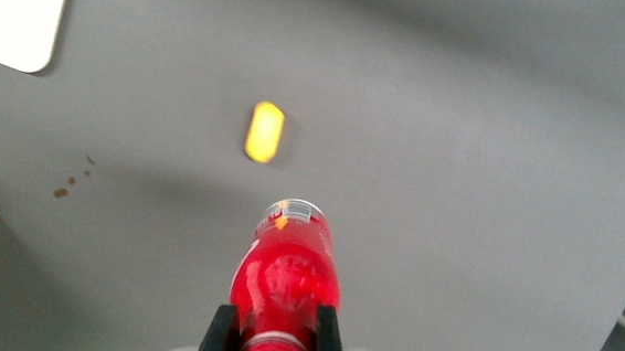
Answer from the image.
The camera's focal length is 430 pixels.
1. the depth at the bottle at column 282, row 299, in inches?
about 5.8in
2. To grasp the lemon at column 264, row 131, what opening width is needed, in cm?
about 4.5cm
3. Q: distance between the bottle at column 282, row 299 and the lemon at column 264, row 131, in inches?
about 17.3in
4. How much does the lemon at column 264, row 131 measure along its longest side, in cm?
about 8.3cm
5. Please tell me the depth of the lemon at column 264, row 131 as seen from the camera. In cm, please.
about 57.3cm
